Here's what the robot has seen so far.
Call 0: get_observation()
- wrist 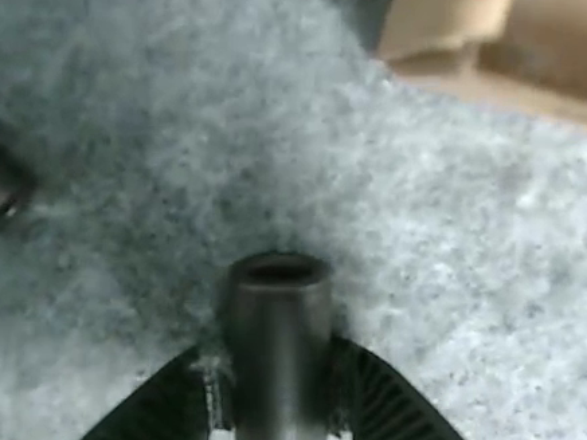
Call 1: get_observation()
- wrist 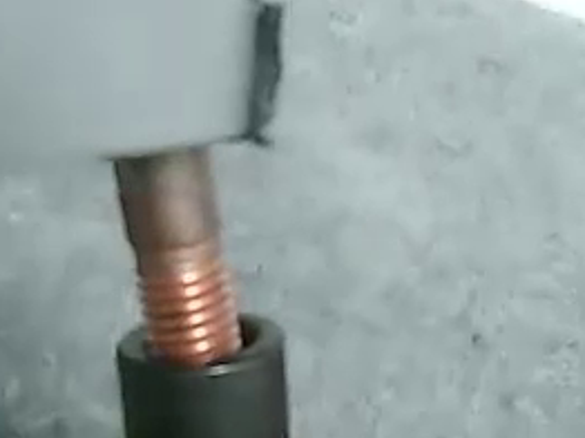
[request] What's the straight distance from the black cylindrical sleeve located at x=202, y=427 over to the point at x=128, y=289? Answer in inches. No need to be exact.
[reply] 7 in
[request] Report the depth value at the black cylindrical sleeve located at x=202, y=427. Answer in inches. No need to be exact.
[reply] 4 in
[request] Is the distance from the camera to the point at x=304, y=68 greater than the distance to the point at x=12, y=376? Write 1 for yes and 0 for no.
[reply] 1
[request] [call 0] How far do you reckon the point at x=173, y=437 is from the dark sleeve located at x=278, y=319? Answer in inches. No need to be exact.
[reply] 1 in
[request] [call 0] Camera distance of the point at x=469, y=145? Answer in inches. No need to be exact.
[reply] 4 in
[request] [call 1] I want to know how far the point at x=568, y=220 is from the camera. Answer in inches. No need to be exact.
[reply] 14 in
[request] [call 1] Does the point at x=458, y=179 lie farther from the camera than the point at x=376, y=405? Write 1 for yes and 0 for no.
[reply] 1
